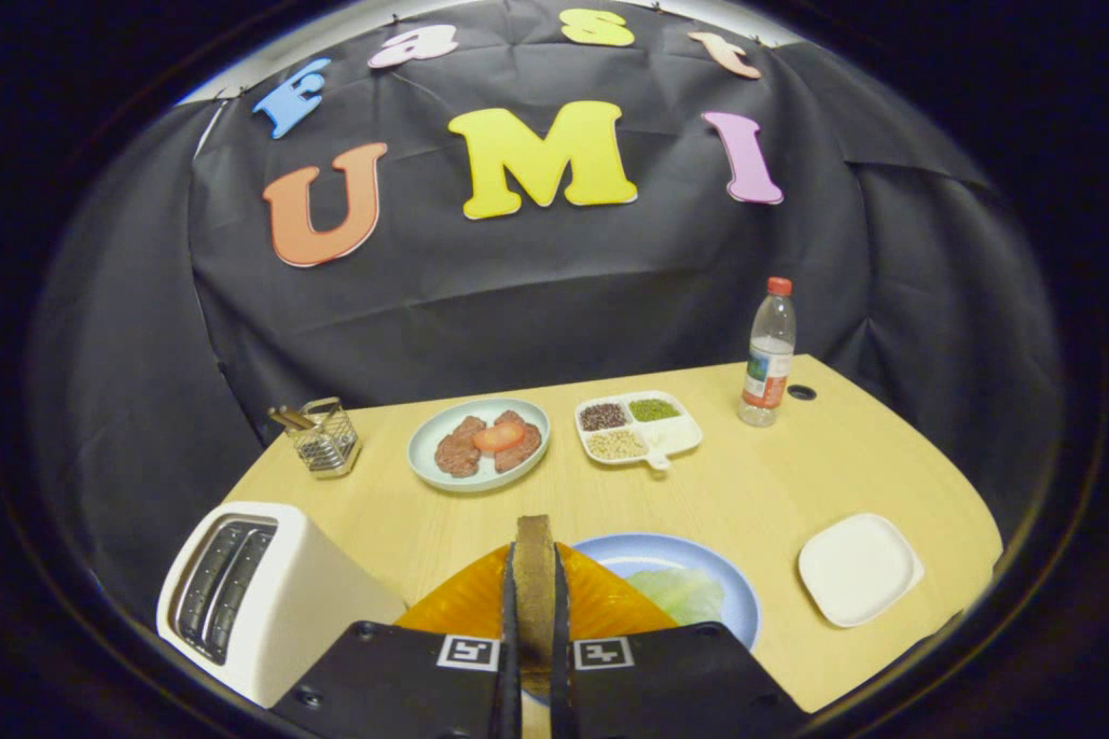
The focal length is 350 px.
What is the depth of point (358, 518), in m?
0.353
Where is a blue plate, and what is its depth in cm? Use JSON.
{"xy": [711, 571], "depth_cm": 22.9}
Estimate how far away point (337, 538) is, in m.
0.321
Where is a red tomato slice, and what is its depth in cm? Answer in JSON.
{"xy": [499, 436], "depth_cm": 46.2}
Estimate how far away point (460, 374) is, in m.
0.724
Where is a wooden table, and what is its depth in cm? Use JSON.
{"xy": [776, 485], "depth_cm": 32.8}
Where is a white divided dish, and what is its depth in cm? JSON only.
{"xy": [679, 436], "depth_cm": 42.9}
